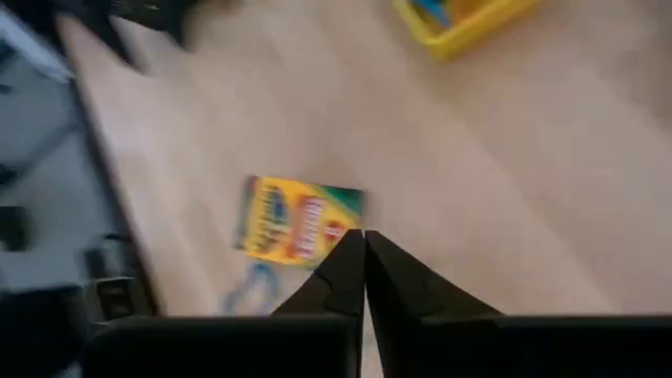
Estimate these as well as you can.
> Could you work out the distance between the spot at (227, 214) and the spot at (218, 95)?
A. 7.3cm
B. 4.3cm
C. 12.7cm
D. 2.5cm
C. 12.7cm
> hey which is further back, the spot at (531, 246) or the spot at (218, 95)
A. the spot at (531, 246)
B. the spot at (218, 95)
B. the spot at (218, 95)
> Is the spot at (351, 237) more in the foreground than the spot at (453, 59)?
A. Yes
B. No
A. Yes
